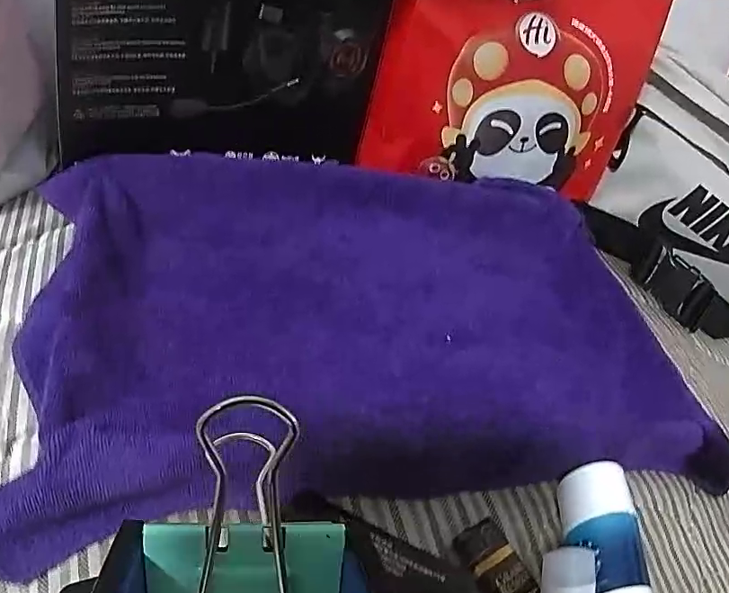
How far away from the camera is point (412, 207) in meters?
0.371

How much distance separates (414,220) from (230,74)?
0.153m

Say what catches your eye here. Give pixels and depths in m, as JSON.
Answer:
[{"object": "small dark bottle", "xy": [499, 568], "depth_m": 0.200}, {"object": "purple towel", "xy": [342, 320], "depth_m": 0.291}, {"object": "black box", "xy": [225, 14], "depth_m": 0.300}, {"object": "green binder clip", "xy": [244, 581], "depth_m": 0.097}]

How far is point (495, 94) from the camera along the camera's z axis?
379 millimetres

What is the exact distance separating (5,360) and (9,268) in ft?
0.240

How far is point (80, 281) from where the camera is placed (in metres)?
0.218

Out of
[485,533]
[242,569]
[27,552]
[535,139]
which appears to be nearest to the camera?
[242,569]

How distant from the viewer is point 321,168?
0.348m

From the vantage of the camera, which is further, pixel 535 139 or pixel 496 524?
pixel 535 139

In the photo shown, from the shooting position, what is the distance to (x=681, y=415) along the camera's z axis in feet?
0.901

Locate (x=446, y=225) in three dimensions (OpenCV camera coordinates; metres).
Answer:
(0.058, -0.050, 0.380)

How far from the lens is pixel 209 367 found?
0.240 m

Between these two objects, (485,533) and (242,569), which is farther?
(485,533)

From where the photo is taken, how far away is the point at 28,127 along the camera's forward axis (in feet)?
0.966

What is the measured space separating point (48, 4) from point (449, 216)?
0.291 m

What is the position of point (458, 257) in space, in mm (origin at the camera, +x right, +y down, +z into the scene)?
(64, -27, 370)

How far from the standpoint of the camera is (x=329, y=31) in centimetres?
33.1

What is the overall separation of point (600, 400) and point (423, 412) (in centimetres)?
12.2
